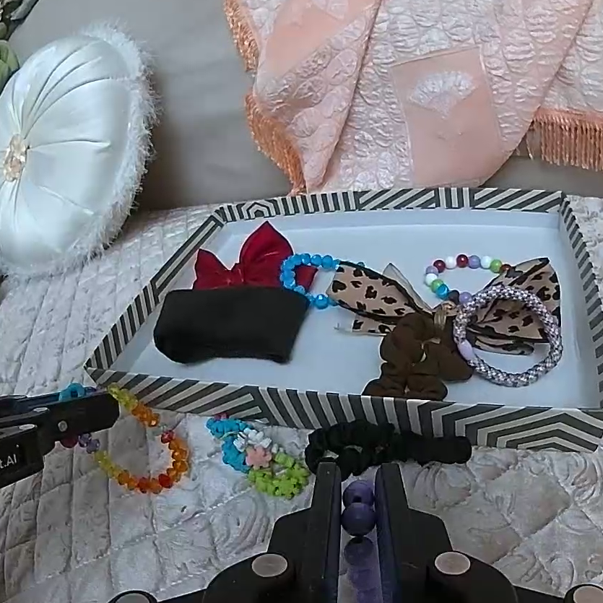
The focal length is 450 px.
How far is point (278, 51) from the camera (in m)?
0.384
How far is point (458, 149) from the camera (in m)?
0.386
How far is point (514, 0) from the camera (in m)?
0.282
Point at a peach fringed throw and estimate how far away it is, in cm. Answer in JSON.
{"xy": [506, 9], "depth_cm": 29.0}
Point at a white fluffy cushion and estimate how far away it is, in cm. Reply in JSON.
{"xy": [64, 153], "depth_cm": 43.6}
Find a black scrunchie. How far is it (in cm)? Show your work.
Pixel: (357, 446)
Opposite edges: (305, 454), (455, 436)
Span in pixels = sqrt((455 - 305)^2 + (454 - 436)^2) = 151 px
Physical span: about 7.6 cm
Depth = focal length * physical span / span in pixels = 450 * 7.6 / 151 = 22.6 cm
